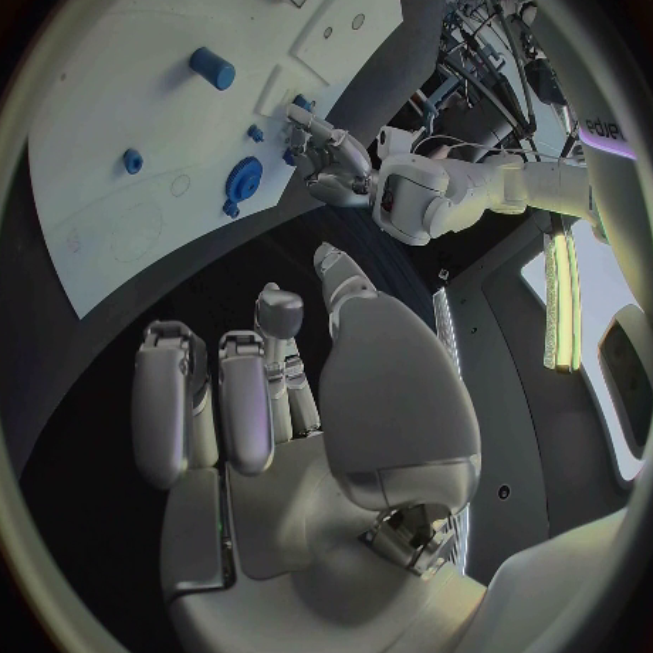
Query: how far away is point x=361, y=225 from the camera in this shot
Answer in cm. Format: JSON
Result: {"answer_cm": 183.3}
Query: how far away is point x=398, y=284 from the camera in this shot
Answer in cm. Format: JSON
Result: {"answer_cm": 189.6}
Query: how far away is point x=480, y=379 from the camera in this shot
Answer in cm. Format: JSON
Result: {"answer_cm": 128.0}
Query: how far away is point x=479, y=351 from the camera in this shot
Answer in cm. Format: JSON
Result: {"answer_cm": 144.6}
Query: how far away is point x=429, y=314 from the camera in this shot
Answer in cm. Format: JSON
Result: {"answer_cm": 232.5}
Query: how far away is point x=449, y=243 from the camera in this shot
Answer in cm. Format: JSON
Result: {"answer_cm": 231.2}
